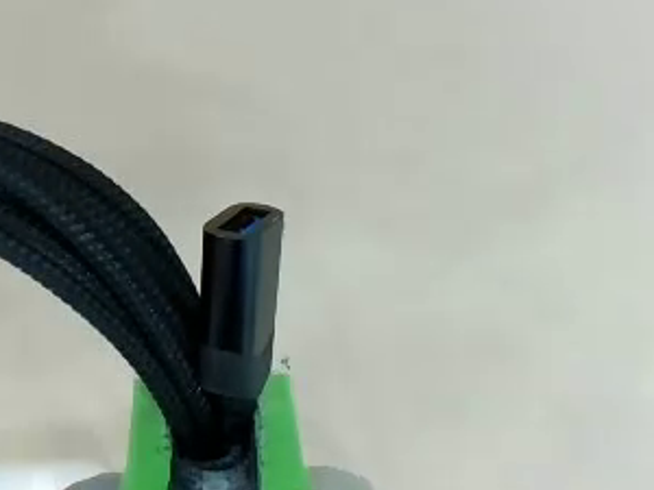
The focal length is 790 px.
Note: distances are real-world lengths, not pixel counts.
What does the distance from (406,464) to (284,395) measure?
242 millimetres

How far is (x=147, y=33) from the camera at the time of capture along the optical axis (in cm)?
27.2

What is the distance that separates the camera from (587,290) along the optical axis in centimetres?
31.9

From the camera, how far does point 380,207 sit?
303 mm

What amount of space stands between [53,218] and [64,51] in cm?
17.5

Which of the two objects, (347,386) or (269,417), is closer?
(269,417)

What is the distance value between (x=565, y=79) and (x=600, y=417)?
161mm

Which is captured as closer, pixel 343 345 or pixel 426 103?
pixel 426 103

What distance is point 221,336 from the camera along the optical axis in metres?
0.13

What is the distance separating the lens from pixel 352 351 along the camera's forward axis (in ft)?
1.10

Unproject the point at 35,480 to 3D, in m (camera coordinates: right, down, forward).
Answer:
(-0.142, 0.118, 0.362)

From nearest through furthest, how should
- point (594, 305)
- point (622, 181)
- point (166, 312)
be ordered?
1. point (166, 312)
2. point (622, 181)
3. point (594, 305)

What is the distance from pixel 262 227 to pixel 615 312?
0.24 metres

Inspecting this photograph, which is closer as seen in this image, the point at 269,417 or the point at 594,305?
the point at 269,417

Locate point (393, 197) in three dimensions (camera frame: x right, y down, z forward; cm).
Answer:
(2.6, -1.8, 30.1)

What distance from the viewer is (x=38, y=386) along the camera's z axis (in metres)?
0.35

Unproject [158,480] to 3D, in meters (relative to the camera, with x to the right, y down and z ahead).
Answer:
(-0.025, 0.036, 0.114)

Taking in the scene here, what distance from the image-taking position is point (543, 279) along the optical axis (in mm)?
317

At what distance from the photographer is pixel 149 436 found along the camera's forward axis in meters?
0.12

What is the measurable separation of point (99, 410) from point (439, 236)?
0.575 ft

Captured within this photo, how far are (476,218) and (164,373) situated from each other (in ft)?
0.65

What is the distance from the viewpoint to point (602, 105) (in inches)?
11.13

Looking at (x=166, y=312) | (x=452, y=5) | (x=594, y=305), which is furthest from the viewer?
(x=594, y=305)
